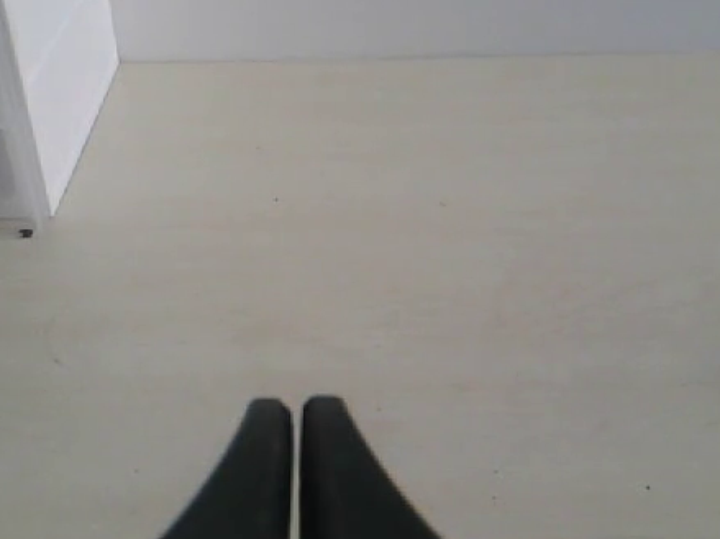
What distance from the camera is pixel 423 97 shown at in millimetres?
622

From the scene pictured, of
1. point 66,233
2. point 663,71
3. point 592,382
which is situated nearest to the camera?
point 592,382

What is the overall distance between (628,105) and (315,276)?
31.2 cm

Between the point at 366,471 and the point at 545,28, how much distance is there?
0.62 metres

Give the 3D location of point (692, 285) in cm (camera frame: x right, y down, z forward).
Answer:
(17.5, 0.8, 44.3)

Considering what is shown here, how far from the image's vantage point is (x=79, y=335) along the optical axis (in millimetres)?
395

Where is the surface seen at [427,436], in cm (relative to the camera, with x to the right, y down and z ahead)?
(2.8, 7.1, 35.2)

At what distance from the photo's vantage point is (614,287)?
44.0 cm

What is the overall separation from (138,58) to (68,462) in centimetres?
41.3

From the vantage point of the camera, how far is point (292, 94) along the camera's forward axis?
24.51 inches

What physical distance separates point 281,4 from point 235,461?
1.924ft

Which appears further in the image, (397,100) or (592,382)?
(397,100)

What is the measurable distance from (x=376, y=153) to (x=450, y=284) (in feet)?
0.48

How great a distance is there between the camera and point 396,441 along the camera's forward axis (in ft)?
1.14

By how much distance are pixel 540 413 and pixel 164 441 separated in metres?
0.16

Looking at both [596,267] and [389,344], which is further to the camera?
[596,267]

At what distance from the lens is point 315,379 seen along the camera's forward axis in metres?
0.38

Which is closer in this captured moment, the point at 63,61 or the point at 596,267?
the point at 596,267

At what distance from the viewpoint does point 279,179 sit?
1.703 feet

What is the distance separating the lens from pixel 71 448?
1.111 ft

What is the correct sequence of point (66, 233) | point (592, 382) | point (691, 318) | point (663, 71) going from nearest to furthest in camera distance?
point (592, 382) < point (691, 318) < point (66, 233) < point (663, 71)

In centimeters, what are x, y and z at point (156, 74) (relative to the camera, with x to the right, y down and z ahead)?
(-16.5, -15.9, 64.4)

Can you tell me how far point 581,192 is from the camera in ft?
1.69
